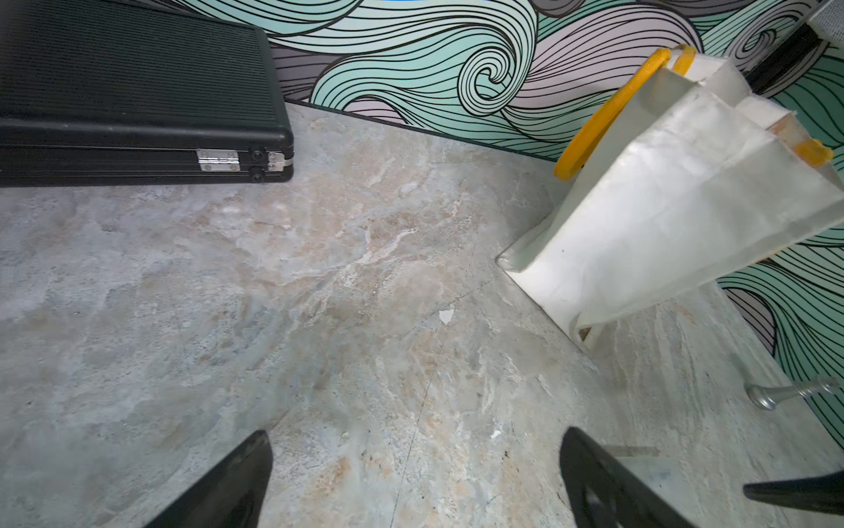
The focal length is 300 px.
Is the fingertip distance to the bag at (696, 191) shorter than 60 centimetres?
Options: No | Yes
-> Yes
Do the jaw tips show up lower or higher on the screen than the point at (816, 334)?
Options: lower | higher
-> lower
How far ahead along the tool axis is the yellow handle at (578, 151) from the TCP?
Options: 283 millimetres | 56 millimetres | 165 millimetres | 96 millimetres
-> 283 millimetres
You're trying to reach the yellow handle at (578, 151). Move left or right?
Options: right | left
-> right
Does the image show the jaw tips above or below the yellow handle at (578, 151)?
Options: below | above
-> below
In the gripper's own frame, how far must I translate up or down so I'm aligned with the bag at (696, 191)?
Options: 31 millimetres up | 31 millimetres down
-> 31 millimetres up
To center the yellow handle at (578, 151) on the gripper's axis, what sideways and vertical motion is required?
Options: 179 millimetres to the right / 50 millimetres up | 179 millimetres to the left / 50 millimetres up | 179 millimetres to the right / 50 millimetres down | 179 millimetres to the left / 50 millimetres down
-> 179 millimetres to the right / 50 millimetres up
